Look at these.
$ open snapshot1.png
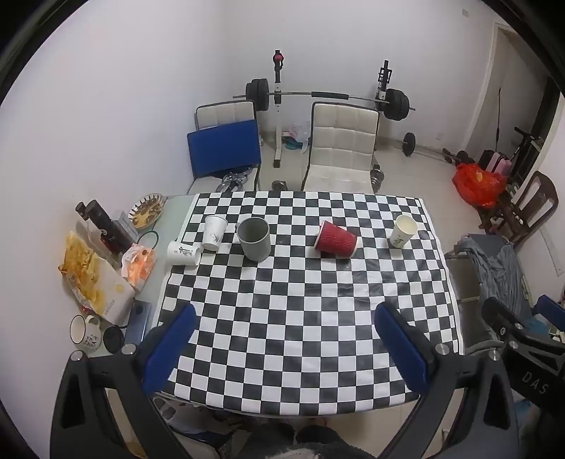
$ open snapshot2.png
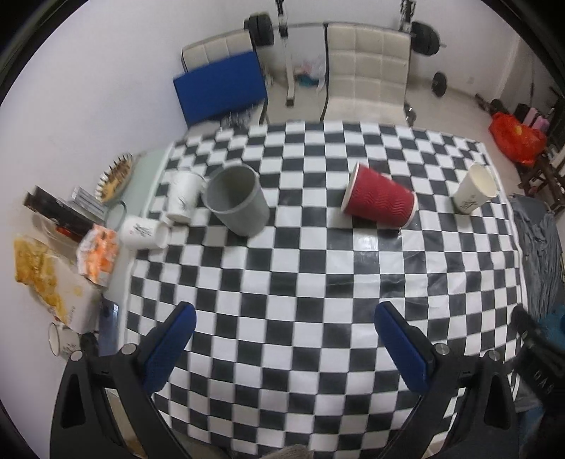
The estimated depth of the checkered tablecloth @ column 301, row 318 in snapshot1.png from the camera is 21 inches.
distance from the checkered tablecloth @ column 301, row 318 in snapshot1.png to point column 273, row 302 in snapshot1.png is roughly 3 inches
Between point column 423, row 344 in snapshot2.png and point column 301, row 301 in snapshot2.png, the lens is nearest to point column 423, row 344 in snapshot2.png.
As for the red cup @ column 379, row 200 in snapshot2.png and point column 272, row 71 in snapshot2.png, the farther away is point column 272, row 71 in snapshot2.png.
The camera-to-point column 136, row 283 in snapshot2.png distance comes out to 15 inches.
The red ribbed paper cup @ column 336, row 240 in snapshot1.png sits 23 inches from the camera.
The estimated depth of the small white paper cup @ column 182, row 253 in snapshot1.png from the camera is 23 inches.
